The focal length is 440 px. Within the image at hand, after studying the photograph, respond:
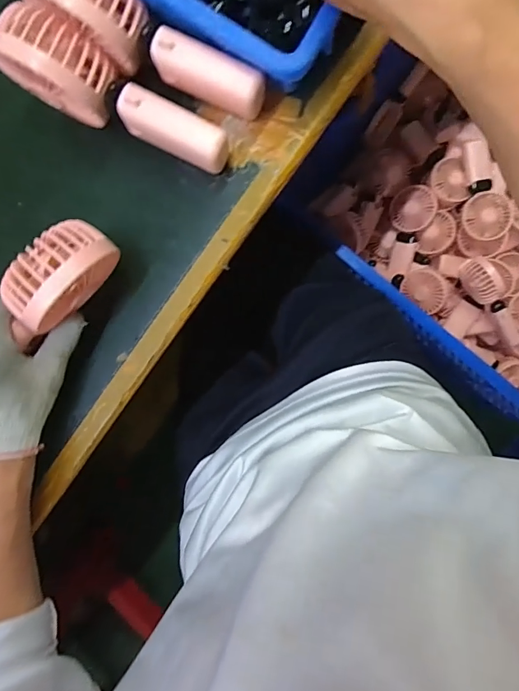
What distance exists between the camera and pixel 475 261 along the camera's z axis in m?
0.790

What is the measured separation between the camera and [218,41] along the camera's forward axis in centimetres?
30.7

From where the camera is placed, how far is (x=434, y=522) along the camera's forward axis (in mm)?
290

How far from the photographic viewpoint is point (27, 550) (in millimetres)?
381

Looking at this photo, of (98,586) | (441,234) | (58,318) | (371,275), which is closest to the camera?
(58,318)

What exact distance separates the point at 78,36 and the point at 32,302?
19.2 centimetres

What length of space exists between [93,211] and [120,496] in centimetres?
86.3

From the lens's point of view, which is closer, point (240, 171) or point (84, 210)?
point (240, 171)

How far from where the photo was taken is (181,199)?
386 millimetres

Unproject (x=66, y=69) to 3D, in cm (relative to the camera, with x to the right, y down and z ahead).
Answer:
(-13.4, -19.1, 30.3)

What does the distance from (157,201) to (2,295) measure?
15.5 cm

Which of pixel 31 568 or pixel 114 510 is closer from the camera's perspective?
pixel 31 568

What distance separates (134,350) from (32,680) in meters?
0.267

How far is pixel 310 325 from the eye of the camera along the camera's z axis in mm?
638

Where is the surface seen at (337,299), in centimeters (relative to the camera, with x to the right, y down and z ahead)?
(11.6, -6.8, 64.9)

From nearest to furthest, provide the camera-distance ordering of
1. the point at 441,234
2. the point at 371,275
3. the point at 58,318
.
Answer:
the point at 58,318 → the point at 371,275 → the point at 441,234

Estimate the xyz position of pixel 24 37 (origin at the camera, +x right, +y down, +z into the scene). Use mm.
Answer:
(-159, -208, 295)

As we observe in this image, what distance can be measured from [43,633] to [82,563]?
0.718 m

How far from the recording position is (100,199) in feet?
1.335

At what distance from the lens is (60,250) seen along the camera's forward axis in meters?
0.308

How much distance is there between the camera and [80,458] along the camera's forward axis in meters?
0.404

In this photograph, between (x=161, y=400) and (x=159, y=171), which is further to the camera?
(x=161, y=400)

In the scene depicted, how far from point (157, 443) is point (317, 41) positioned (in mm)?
995
